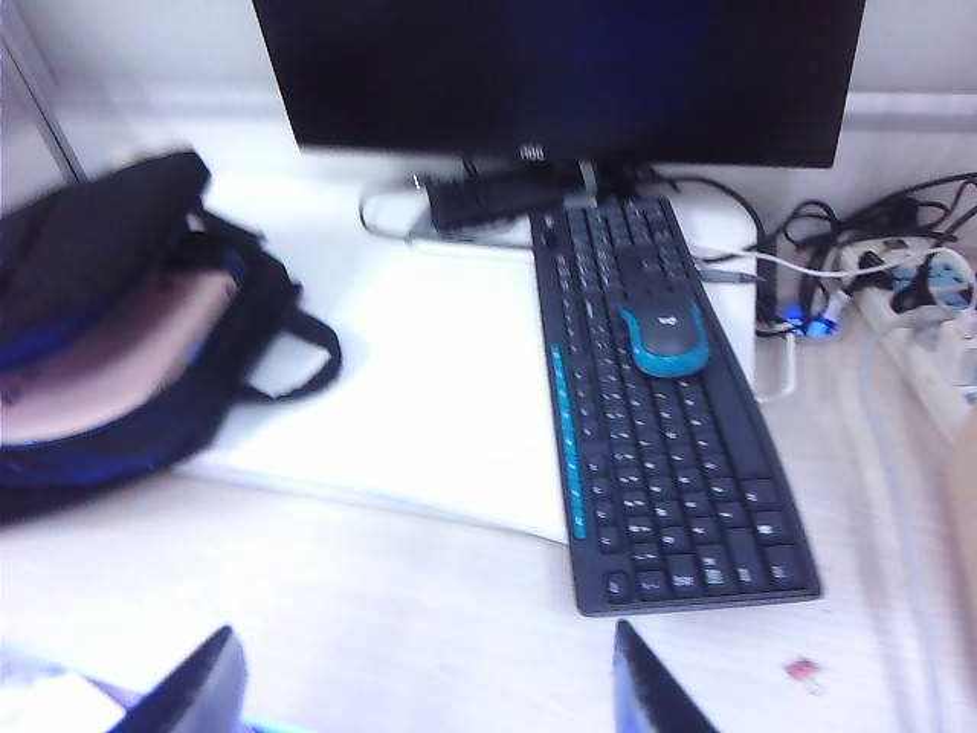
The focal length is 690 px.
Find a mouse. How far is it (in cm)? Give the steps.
Location: (666, 327)
Opposite edges: (630, 344), (703, 322)
Apparent span = √((703 − 630)² + (344 − 322)²) = 76 px
Actual span ≈ 5.7 cm
Distance from the camera = focal length × actual span ÷ apparent span = 690 × 5.7 ÷ 76 = 51.8 cm
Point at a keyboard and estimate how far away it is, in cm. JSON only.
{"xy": [683, 519], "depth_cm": 44.1}
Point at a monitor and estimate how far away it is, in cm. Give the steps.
Location: (530, 80)
Opposite edges: (278, 83), (848, 83)
Apparent span = 848 − 278 = 570 px
Actual span ≈ 53.5 cm
Distance from the camera = focal length × actual span ÷ apparent span = 690 × 53.5 ÷ 570 = 64.8 cm
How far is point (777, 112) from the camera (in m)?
0.579
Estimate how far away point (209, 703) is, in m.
0.082
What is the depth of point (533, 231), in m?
0.699
